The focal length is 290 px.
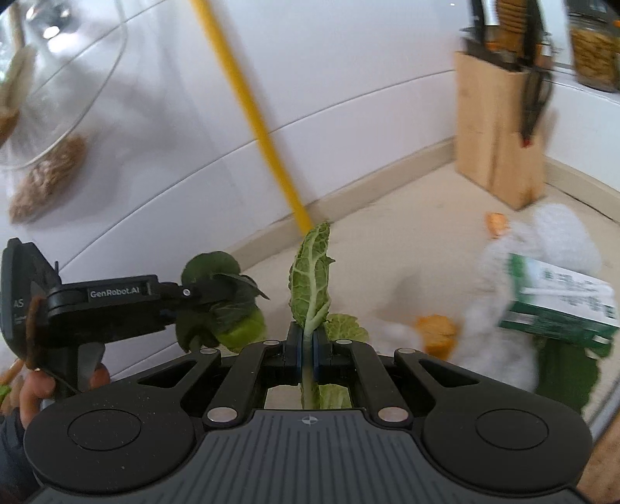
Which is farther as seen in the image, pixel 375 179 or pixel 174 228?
pixel 375 179

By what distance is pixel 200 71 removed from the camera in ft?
0.940

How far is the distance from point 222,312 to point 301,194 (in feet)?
0.829

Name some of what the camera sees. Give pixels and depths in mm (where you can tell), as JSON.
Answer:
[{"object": "dark leaf", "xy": [562, 371]}, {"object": "light green cabbage leaf", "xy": [312, 287], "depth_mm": 133}]

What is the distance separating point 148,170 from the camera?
330 millimetres

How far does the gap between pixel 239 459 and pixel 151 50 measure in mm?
403

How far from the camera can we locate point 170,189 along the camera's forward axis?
0.355 metres

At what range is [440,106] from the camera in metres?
0.419

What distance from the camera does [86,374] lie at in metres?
0.149

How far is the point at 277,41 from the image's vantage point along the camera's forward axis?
11.62 inches

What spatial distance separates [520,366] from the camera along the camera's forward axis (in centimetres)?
15.8

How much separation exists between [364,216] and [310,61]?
244 mm

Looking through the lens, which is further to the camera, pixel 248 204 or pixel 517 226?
pixel 248 204

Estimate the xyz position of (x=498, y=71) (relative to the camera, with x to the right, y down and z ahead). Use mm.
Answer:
(218, -220, 224)

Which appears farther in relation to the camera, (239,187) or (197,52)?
(239,187)

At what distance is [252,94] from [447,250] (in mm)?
316

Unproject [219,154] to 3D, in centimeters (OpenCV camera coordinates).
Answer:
(-11.8, -14.6, 35.6)

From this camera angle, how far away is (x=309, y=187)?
1.397ft
